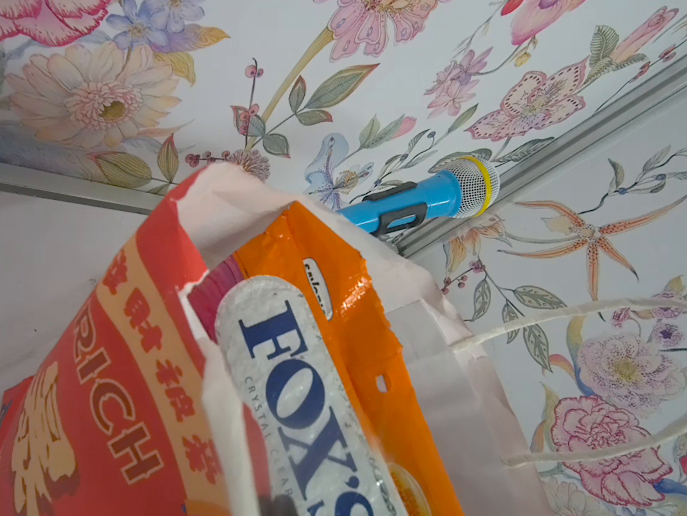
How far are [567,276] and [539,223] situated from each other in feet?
0.310

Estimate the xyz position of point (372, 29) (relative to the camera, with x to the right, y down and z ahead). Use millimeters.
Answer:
(24, -207, 428)

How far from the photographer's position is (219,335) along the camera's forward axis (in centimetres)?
12.9

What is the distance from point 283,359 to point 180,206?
0.183ft

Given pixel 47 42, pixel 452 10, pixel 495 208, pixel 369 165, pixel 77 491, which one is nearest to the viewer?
pixel 77 491

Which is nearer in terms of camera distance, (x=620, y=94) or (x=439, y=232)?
(x=620, y=94)

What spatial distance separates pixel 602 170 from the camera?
2.438 ft

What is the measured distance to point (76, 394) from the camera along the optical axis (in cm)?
12.0

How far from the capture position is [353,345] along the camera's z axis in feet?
0.500

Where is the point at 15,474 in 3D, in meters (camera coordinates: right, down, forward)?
(-0.149, 0.092, 0.159)

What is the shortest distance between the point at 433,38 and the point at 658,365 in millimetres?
553

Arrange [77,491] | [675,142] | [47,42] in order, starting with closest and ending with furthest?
[77,491], [47,42], [675,142]

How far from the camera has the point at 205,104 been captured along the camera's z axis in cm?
40.8

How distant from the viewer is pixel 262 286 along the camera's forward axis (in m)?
0.141

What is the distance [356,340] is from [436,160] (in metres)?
0.587

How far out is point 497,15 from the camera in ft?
1.571

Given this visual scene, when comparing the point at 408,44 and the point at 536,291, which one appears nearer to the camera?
the point at 408,44

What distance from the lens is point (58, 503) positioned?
126 millimetres

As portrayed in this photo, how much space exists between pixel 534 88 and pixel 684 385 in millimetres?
443

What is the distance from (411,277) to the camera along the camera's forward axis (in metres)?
0.227

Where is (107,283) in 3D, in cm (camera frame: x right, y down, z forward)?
(-7.2, 0.7, 11.5)

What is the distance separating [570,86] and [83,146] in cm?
62.6

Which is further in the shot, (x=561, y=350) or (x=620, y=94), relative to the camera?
(x=561, y=350)
